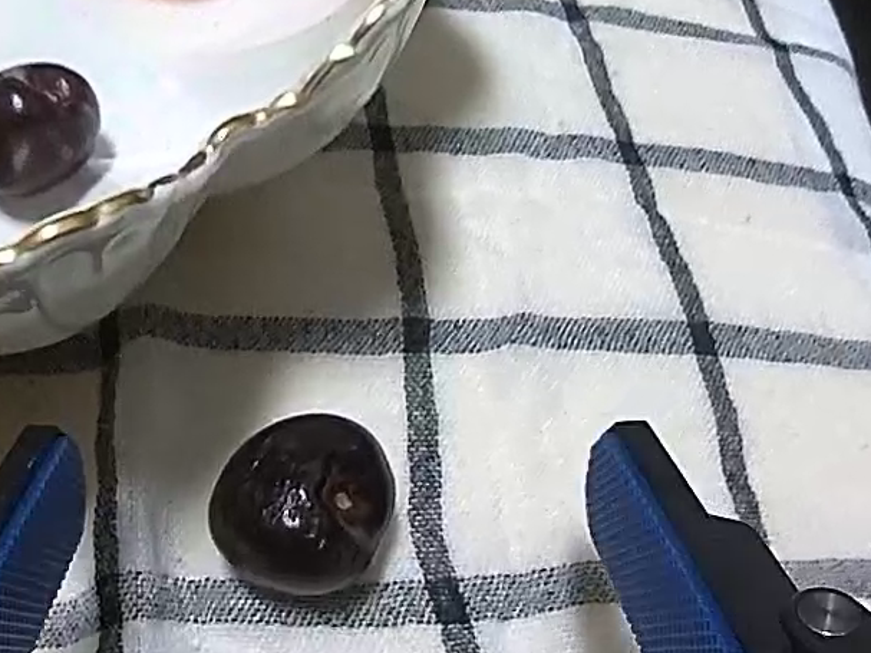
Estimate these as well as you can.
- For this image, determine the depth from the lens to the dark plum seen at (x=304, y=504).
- approx. 128 millimetres
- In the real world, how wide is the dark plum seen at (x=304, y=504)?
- approx. 28 millimetres
